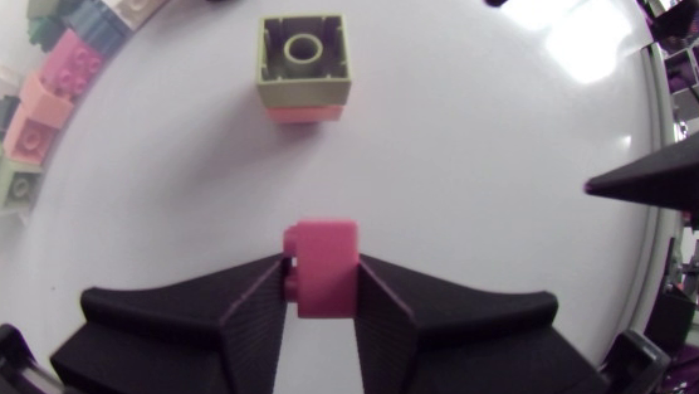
> Straight-line distance, point [307, 353] to the pink brick at pixel [324, 247] in millimeters?
71
> Give the depth of the pink brick at pixel [324, 247] relative to the camera. Answer in millimeters.
95
> Compute the depth of point [473, 110] in camera coordinates. Answer in millimeters.
143
> Q: distance between point [500, 169] and point [141, 39] in millimeters?
227
> distance from camera to point [245, 203] in millimeters?
126
